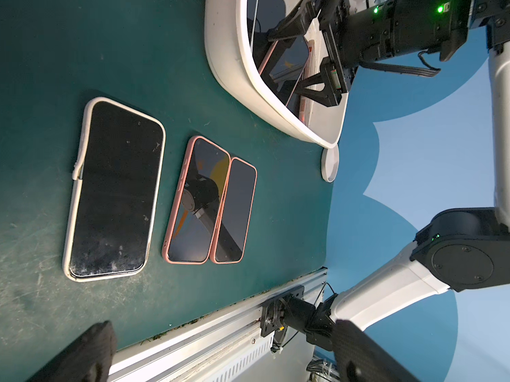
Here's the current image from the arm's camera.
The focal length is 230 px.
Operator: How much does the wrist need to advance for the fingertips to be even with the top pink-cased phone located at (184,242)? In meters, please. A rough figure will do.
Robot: 0.16
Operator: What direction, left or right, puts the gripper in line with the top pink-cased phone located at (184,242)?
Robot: left
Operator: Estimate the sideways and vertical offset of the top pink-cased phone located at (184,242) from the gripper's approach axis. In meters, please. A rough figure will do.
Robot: left 0.05; down 0.09
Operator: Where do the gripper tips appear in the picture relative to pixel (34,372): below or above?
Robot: above
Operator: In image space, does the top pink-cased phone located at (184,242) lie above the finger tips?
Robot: yes
